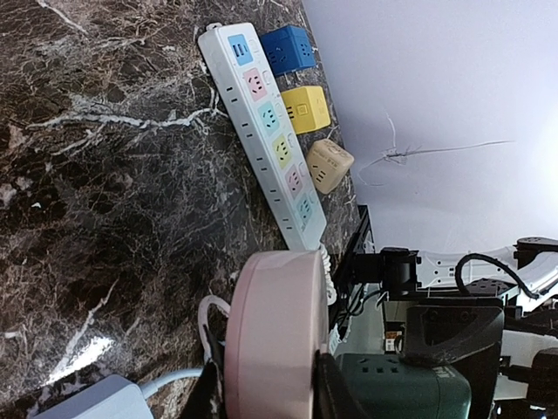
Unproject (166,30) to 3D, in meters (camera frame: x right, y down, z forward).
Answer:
(-0.100, -0.170, 0.236)

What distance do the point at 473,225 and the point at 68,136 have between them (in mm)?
847

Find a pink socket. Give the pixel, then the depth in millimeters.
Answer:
(277, 349), 85 millimeters

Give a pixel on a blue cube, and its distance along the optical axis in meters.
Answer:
(292, 50), 0.340 meters

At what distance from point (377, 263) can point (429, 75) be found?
0.425 meters

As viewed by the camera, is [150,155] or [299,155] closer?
[150,155]

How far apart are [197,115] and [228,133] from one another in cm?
4.7

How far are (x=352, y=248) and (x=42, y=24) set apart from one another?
2.042 ft

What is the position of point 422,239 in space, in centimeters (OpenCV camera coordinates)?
(41.9, 8.0, 75.8)

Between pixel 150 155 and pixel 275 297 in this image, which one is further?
pixel 150 155

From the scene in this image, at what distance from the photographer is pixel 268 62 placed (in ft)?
1.178

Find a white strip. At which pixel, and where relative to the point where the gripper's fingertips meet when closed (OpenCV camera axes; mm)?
(261,131), offset (-12, -138, 219)

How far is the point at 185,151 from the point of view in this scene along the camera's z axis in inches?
10.13

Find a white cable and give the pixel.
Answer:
(204, 316)

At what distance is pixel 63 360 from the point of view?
14.5 centimetres

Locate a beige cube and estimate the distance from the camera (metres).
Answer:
(330, 164), 0.407 metres

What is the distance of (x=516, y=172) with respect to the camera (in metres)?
0.555

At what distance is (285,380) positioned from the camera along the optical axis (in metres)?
0.080

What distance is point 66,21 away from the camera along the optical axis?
6.02 inches

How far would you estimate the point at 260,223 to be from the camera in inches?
13.78

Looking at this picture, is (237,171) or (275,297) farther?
(237,171)

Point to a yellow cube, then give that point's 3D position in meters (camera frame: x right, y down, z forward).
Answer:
[305, 109], at (0.043, -0.128, 0.363)

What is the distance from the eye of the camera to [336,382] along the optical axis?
2.83 inches
